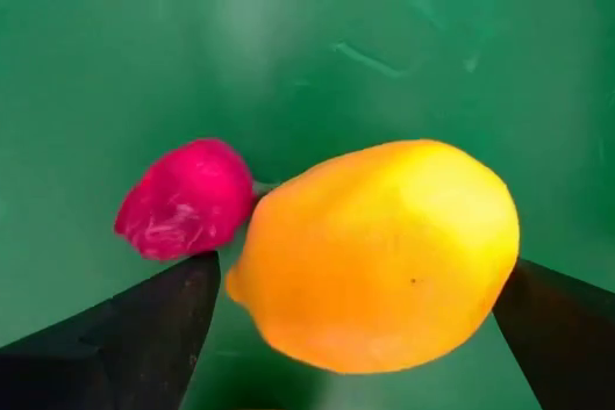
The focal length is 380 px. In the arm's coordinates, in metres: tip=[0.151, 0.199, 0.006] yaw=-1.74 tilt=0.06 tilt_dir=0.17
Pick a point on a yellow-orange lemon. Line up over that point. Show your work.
Yellow-orange lemon: pixel (379, 256)
Where the gripper would land: (363, 272)
Error right in the image ≈ 0.001 m
Error up in the image ≈ 0.019 m
Image right, in the arm's axes = (cos(yaw), sin(yaw)) = (cos(-1.74), sin(-1.74)) = (-0.168, -0.986)
Image up, in the arm's axes = (-sin(yaw), cos(yaw)) = (0.986, -0.168)
Move = error right × image right + error up × image up = 0.001 × (-0.168, -0.986) + 0.019 × (0.986, -0.168) = (0.019, -0.004) m
Goal = tip + move = (0.151, 0.199) + (0.019, -0.004) = (0.170, 0.195) m
Distance to move = √(0.019² + (-0.004)²) = 0.019 m
Lined up to begin with (within 0.02 m)? 0.019 < 0.02, so yes
